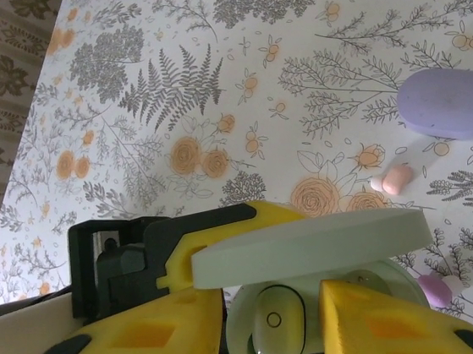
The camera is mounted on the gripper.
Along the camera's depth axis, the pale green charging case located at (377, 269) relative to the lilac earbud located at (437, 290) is closer.
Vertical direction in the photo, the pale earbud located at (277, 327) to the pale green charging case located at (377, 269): up.
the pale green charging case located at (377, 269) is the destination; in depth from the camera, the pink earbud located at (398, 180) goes closer
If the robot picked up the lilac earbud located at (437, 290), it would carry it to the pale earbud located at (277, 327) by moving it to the left in the frame.
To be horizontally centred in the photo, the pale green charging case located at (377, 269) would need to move left.
